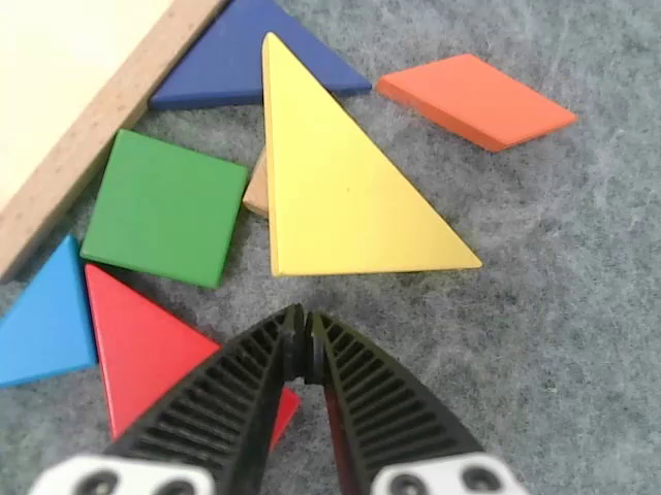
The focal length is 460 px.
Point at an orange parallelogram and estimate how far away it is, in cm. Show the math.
Location: (475, 98)
Edges: (458, 135), (495, 67)
Apparent size = √((495 - 458)² + (135 - 67)²) = 77 px
True size ≈ 2.6 cm
Depth = focal length × true size / apparent size = 460 × 2.6 / 77 = 15.5 cm
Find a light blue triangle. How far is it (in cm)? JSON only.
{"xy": [46, 324], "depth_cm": 11.7}
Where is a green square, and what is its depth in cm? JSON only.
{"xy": [166, 207], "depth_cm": 12.6}
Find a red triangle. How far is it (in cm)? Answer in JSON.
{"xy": [145, 350], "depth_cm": 12.1}
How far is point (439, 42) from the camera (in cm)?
16.1
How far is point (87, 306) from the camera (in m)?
0.122
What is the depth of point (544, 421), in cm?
15.8
